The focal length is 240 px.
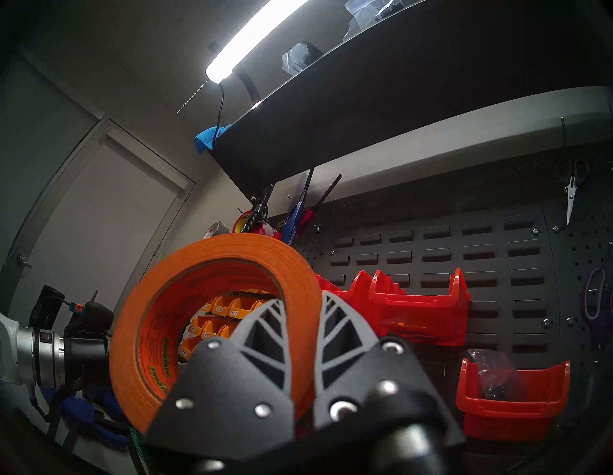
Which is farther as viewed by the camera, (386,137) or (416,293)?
(386,137)

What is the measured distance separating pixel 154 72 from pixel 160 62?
0.157m

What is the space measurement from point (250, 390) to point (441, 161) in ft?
2.592

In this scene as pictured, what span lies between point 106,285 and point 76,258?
1.092ft

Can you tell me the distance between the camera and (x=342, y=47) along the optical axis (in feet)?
1.572

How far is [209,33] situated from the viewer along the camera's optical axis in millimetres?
1558

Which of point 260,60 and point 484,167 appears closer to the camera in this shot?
point 484,167

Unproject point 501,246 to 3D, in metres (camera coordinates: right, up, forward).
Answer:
(0.334, -0.020, 0.350)

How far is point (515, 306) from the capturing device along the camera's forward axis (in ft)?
0.962

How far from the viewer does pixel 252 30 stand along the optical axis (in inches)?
24.76

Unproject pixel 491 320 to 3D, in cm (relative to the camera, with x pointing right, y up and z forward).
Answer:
(28.5, -12.8, 30.8)

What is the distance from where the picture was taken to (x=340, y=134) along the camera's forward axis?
0.705 m

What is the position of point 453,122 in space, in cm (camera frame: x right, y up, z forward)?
(50.2, 37.8, 70.5)

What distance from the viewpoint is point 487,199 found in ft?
1.330

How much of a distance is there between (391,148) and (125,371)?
0.942m

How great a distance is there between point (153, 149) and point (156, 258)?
1.089 metres

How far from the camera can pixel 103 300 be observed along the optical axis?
1.705 metres

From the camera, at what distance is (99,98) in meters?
1.758

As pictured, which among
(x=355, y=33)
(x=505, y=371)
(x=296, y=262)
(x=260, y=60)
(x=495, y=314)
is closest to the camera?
(x=296, y=262)

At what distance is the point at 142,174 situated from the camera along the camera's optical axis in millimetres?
2061

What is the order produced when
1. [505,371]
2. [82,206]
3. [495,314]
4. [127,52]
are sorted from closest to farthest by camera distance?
[505,371], [495,314], [82,206], [127,52]

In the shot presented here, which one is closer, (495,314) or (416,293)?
(495,314)

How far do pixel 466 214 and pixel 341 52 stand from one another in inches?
17.75
